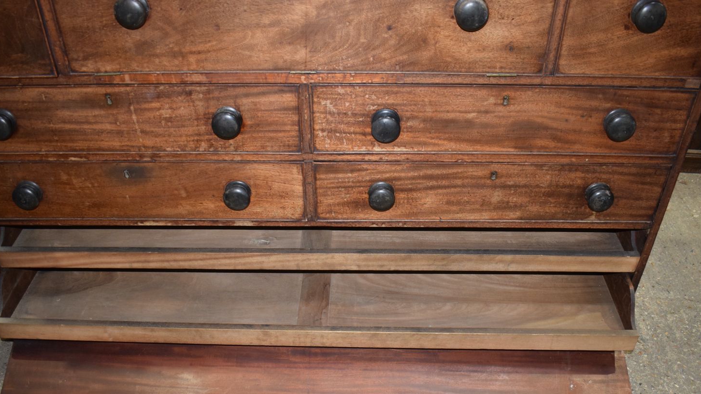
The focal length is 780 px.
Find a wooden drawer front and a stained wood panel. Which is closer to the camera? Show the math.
Wooden drawer front: at (494, 119), depth ~ 120.4 cm
Stained wood panel: at (315, 390), depth ~ 143.4 cm
Comparison: 120.4 < 143.4
Closer: wooden drawer front
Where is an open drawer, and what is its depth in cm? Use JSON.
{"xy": [331, 309], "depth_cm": 144.3}
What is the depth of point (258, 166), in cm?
124.9
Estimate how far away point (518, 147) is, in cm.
122.9
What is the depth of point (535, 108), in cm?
119.0
